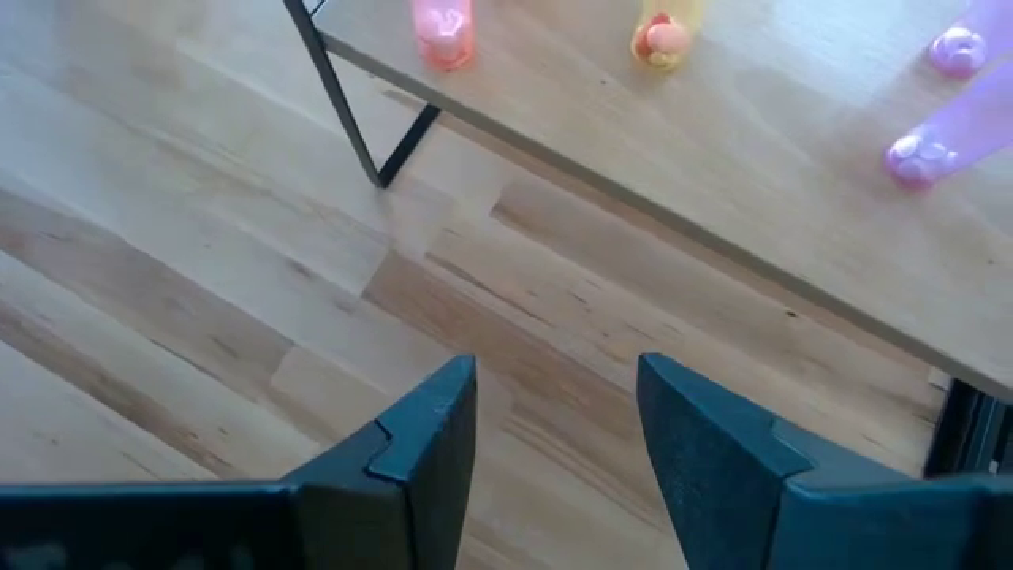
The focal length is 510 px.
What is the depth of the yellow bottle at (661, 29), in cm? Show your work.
True size ≈ 2.2 cm
Endpoints: (639, 24), (692, 37)
Apparent size = √((692 - 639)² + (37 - 24)²) = 55 px
Depth = focal length · true size / apparent size = 510 · 2.2 / 55 = 20.4 cm
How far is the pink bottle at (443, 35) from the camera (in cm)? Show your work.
True size ≈ 2.2 cm
Endpoints: (417, 35), (472, 35)
Apparent size = 472 - 417 = 55 px
Depth = focal length · true size / apparent size = 510 · 2.2 / 55 = 20.4 cm
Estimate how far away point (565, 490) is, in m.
0.31
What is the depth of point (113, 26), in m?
0.38
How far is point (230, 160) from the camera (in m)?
0.36
